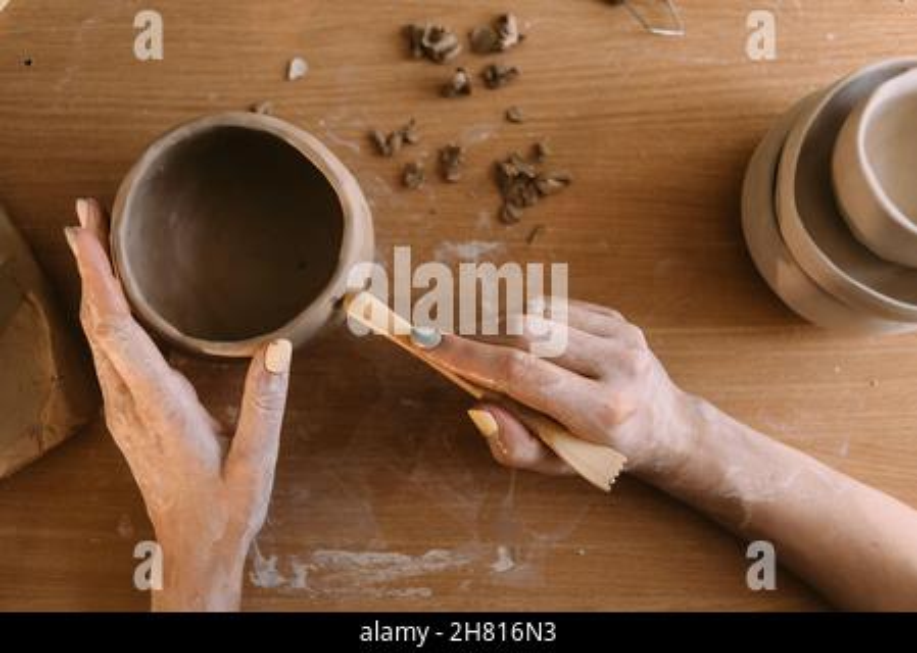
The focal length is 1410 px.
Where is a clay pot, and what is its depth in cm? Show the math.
Pixel: (237, 235)
Opposite edges: (113, 258), (368, 209)
Size in the image = sqrt((368 - 113)^2 + (258 - 209)^2) = 260 px
Physical size ≈ 12.6 cm
Depth = focal length * physical size / size in the image = 1410 * 12.6 / 260 = 68.3 cm
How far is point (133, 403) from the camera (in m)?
0.666
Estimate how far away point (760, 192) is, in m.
0.680
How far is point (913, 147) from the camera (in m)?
0.650
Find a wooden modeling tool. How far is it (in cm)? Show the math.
Pixel: (536, 421)
Opposite edges: (346, 298), (615, 478)
Size in the image = sqrt((615 - 346)^2 + (478 - 298)^2) = 324 px
Physical size ≈ 15.0 cm
Depth = focal length * physical size / size in the image = 1410 * 15.0 / 324 = 65.3 cm
